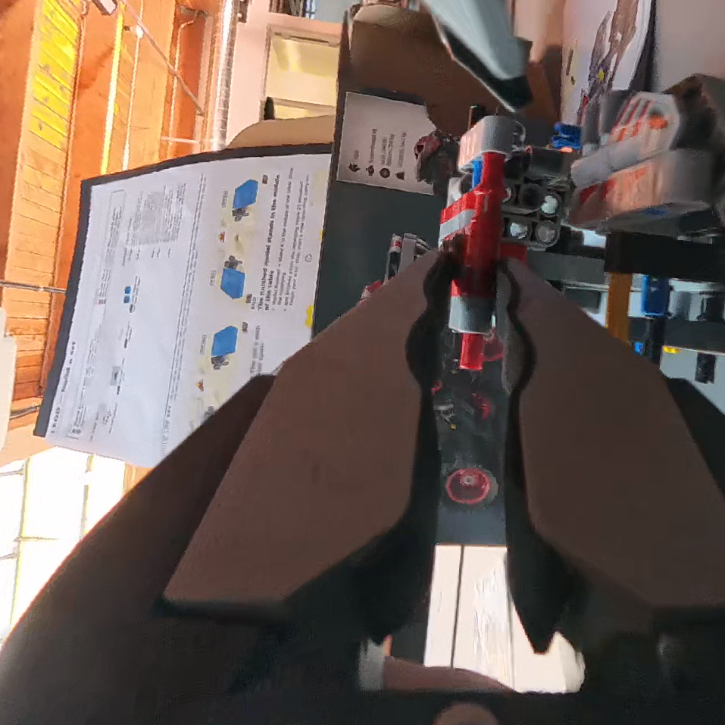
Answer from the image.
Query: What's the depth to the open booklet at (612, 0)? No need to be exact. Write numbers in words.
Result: twenty-eight centimetres
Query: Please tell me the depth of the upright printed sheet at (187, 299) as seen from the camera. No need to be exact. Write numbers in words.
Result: fifty-nine centimetres
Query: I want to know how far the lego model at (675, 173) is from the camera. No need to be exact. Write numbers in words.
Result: eight centimetres
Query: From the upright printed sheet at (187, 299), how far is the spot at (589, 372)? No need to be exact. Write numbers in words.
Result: fifty-four centimetres
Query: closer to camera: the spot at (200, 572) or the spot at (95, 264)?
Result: the spot at (200, 572)
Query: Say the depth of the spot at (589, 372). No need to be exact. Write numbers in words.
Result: nine centimetres
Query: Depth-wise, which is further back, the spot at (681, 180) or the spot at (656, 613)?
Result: the spot at (681, 180)
